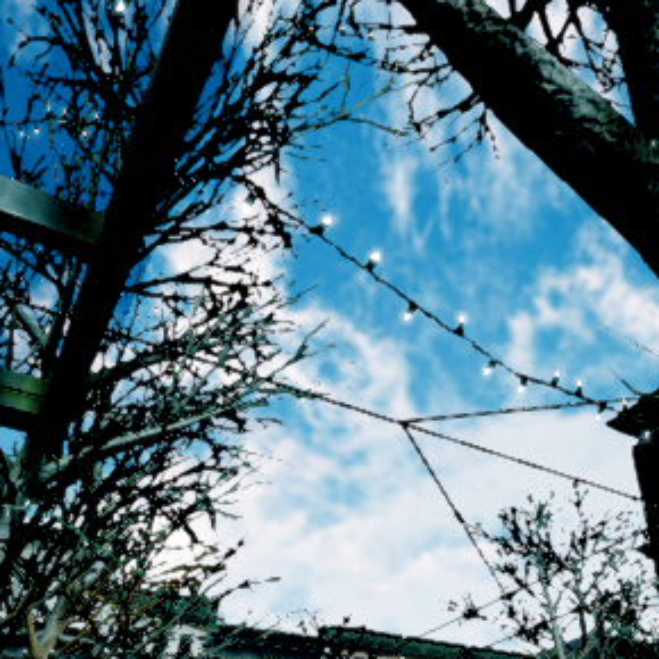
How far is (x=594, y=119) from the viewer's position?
1168mm

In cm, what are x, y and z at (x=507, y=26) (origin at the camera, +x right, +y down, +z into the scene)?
(28, -44, 119)

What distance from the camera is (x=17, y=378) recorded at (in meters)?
2.51

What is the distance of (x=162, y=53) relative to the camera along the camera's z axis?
156cm

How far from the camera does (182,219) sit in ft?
23.9

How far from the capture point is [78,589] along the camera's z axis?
965cm

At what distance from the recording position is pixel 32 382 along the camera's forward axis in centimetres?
253

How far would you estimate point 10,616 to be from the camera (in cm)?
449

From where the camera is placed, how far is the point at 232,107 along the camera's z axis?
25.5 feet

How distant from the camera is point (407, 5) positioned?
120cm
